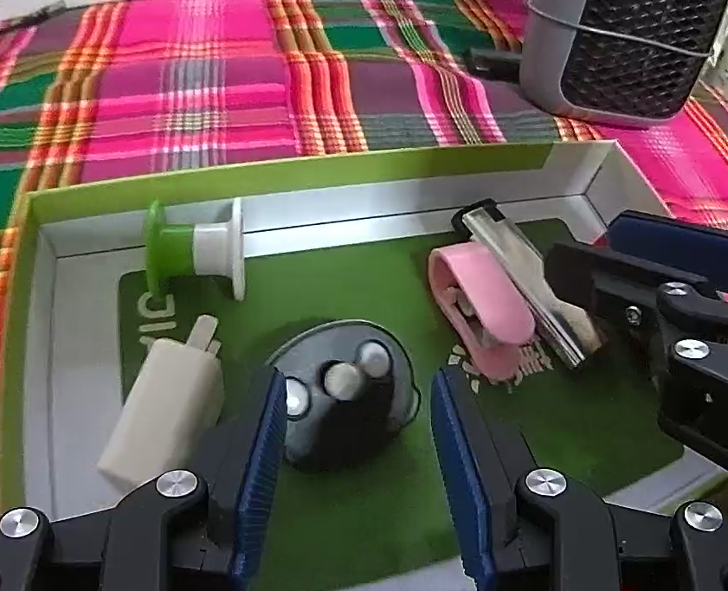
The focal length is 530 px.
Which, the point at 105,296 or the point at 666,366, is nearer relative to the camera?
the point at 666,366

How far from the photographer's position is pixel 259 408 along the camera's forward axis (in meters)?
0.102

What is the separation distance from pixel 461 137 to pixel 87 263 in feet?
0.590

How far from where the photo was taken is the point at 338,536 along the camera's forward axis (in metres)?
0.140

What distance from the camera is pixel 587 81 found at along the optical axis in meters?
0.242

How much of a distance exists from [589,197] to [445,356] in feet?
0.384

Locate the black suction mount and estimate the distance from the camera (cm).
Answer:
(344, 401), 14.3 cm

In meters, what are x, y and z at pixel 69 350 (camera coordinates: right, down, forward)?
(-0.097, 0.020, 0.157)

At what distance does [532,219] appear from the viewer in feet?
0.726

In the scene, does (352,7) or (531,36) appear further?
(352,7)

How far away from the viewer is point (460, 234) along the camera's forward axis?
0.677 feet

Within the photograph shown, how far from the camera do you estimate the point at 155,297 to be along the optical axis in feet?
0.522

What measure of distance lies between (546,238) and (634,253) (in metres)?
0.057

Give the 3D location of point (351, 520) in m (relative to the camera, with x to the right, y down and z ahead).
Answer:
(-0.003, 0.065, 0.144)

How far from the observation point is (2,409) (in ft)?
0.362

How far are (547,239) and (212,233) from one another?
137mm

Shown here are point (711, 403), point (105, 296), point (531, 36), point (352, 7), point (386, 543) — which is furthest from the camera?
point (352, 7)

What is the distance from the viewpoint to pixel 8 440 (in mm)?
110
